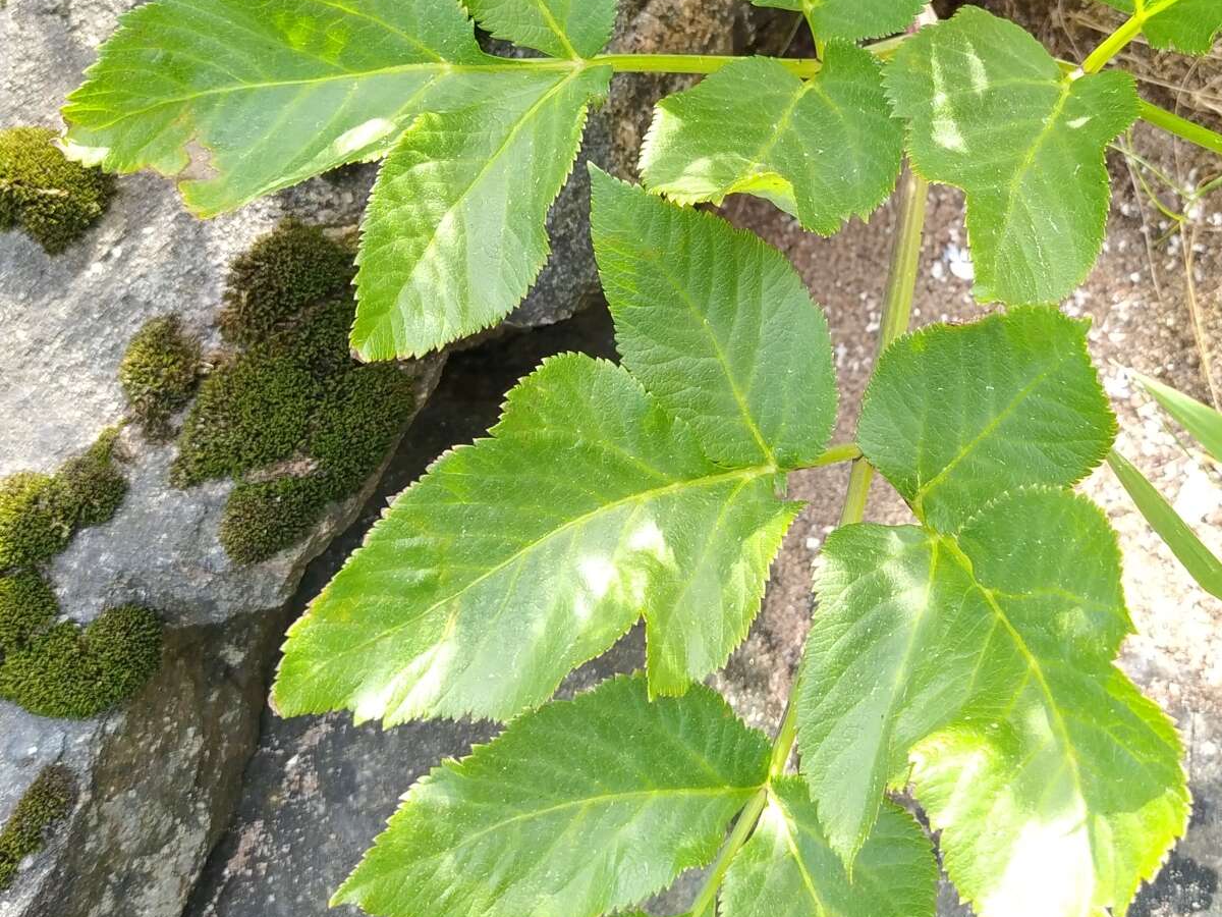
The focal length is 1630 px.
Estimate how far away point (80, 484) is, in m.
0.43
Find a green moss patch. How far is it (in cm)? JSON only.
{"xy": [290, 397], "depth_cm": 44.2}
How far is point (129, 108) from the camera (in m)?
0.35
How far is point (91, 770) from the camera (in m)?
0.43
